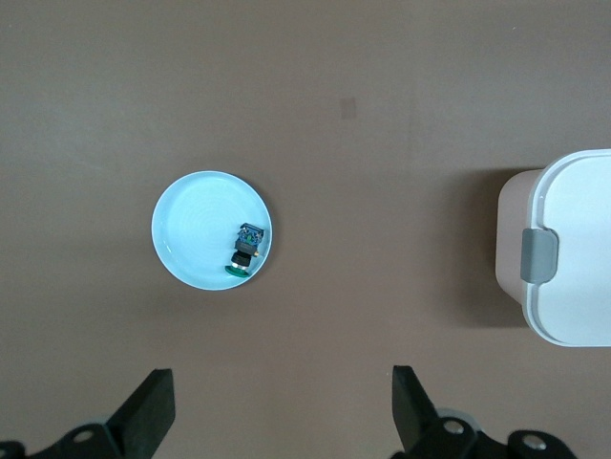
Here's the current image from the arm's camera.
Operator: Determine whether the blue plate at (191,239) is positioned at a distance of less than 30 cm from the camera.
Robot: No.
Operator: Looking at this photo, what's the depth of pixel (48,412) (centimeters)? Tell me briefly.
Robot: The camera sees pixel (48,412) at a depth of 63.8 cm.
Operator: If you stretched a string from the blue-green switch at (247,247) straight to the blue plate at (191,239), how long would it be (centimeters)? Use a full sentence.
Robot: The segment joining the blue-green switch at (247,247) and the blue plate at (191,239) has a length of 9.8 cm.
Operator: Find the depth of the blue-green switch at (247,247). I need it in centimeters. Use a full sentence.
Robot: The distance between the lens and the blue-green switch at (247,247) is 55.5 cm.
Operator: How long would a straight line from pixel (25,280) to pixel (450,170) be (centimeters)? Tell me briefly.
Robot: The Euclidean distance from pixel (25,280) to pixel (450,170) measures 70.1 cm.
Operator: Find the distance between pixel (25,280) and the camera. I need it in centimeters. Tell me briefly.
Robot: Looking through the camera, pixel (25,280) is about 59.8 cm away.
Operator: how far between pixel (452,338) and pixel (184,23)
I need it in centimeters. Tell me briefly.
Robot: Pixel (452,338) and pixel (184,23) are 64.0 cm apart.
